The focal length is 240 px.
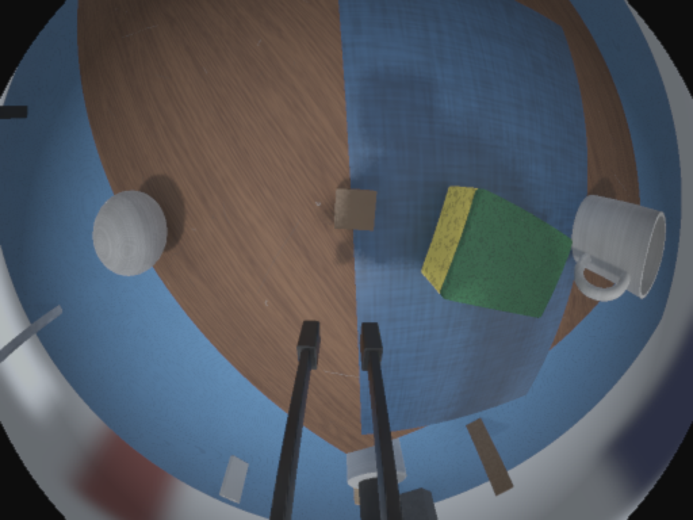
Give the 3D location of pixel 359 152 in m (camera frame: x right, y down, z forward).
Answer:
(0.008, -0.063, 0.130)

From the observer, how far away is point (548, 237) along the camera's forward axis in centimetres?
10.9

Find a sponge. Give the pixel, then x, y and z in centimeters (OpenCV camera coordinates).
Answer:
(494, 253), at (8.0, -0.3, 11.1)

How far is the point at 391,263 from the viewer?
152mm

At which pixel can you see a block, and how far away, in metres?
(355, 209), 0.120 metres

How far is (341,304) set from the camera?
6.37 inches

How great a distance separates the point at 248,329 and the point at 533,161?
0.840 feet

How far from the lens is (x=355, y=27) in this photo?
0.101 meters

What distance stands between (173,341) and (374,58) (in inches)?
52.86

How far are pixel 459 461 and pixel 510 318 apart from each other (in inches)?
98.11

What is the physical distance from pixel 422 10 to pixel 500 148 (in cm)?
11.7

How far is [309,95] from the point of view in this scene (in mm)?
118

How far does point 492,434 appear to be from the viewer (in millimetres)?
1369

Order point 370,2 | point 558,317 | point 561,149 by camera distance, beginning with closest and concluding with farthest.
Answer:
point 370,2 → point 561,149 → point 558,317

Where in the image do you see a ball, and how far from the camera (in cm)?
[130,233], 9.4 cm

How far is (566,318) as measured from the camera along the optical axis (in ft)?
0.598

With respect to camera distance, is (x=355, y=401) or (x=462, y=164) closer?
(x=462, y=164)

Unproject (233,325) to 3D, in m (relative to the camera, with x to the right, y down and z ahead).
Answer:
(-0.088, 0.051, 0.166)

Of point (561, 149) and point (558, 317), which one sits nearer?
point (561, 149)

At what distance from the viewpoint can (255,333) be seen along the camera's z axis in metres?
0.169

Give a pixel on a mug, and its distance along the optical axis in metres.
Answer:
(602, 245), 0.113 metres
